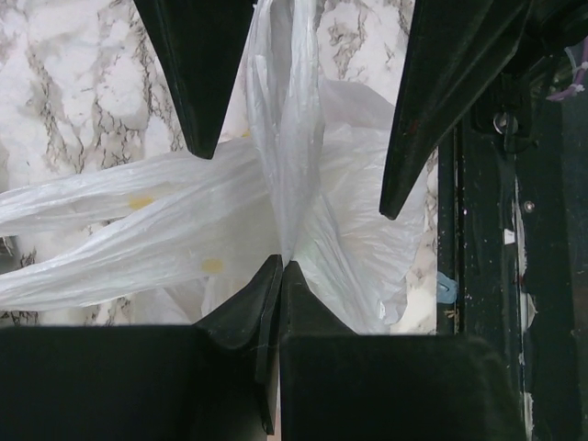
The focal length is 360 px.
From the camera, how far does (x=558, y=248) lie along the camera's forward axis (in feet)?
1.272

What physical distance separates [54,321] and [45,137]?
0.553 feet

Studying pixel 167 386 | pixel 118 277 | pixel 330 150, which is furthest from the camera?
pixel 330 150

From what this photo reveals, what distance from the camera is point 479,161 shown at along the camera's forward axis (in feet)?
1.308

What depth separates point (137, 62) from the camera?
0.360m

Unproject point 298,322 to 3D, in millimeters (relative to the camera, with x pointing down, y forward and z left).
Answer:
(22, 81, 0)

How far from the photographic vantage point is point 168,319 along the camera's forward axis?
29.9cm

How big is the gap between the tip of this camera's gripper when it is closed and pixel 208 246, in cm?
5.0

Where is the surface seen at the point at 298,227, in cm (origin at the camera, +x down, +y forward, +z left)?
(0.1, 14.8, -0.1)

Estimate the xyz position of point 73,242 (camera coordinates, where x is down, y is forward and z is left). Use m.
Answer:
(0.015, 0.319, 0.200)

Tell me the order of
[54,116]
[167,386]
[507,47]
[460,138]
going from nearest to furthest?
[167,386] < [507,47] < [54,116] < [460,138]

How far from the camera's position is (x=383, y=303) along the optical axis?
0.263 meters

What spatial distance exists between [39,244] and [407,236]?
12.24 inches

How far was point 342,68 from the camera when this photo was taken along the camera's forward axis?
0.395 meters

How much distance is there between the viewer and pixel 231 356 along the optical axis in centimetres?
4.3

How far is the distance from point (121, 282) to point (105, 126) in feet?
0.795

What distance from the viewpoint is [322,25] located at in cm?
40.1

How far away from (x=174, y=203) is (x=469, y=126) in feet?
1.194

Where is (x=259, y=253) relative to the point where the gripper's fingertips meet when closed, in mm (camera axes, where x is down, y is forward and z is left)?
(-3, 50, 14)

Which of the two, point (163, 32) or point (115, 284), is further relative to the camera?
point (115, 284)

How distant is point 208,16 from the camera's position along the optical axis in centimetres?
14.4

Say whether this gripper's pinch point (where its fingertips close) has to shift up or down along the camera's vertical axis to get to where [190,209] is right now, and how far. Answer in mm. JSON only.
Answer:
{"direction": "up", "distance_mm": 26}

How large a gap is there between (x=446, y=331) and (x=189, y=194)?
0.304 m

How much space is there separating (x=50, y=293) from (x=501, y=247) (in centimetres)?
39.7

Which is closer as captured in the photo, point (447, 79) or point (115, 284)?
point (447, 79)

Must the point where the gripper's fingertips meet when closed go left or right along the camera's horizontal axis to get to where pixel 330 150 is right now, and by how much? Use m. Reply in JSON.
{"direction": "right", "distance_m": 0.028}

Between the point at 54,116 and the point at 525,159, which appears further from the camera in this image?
the point at 525,159
